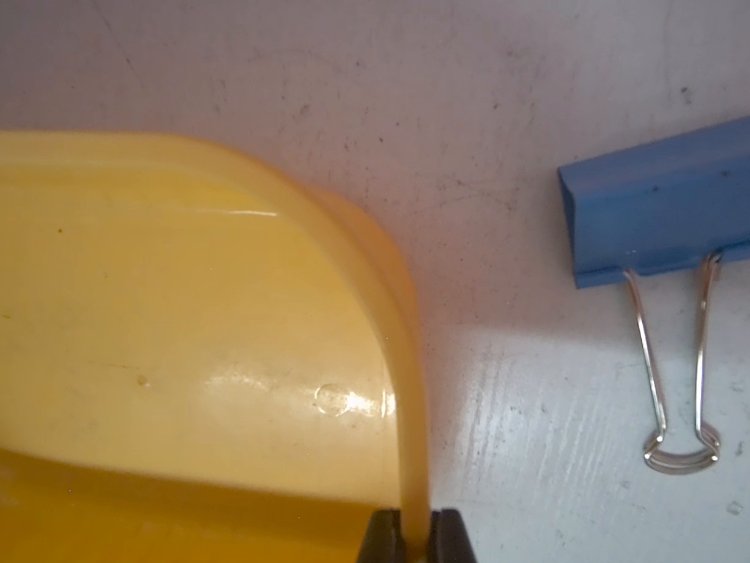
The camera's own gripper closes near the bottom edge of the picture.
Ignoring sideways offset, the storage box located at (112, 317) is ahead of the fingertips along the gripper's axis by 0.075 meters.
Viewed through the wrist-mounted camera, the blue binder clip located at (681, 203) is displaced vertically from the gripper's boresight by 0.063 meters up.
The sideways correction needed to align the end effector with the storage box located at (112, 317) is 0.123 meters to the left.
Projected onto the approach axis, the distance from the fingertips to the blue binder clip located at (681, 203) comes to 0.037 meters.
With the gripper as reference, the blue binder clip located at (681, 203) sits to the right.
